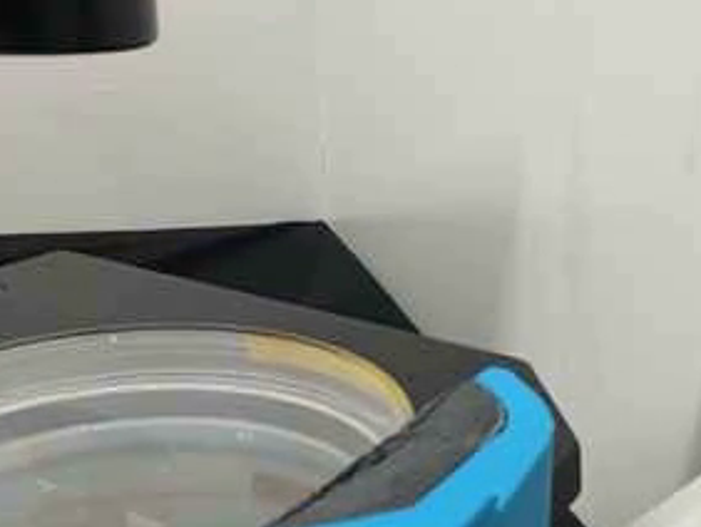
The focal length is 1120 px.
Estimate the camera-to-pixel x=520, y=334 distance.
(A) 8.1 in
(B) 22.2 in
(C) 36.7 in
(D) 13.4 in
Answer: (B)
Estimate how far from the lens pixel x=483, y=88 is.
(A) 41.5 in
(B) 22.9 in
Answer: (B)
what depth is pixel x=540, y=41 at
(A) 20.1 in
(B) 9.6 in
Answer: (A)
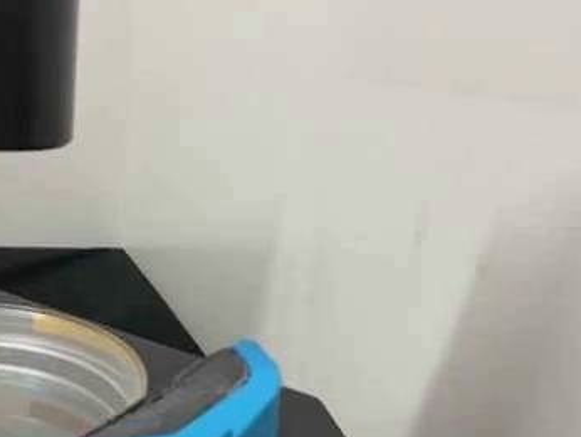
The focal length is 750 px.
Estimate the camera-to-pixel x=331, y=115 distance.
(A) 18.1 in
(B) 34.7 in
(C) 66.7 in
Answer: (A)
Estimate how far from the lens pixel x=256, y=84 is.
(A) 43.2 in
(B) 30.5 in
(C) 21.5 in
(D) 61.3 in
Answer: (C)
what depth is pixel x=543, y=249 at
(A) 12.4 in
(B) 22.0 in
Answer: (A)
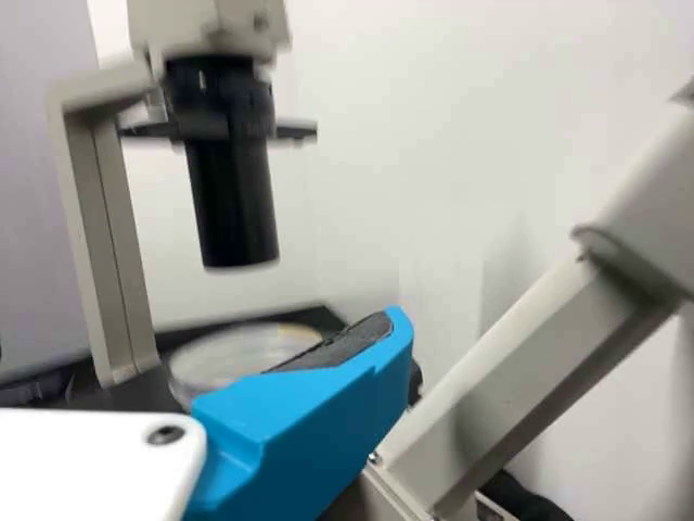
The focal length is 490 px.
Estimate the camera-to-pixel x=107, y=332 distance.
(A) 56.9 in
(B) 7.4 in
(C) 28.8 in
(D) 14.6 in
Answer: (D)
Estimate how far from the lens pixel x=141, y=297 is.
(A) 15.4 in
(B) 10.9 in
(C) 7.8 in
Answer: (A)
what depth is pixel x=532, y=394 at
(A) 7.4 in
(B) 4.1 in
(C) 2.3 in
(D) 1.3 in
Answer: (A)
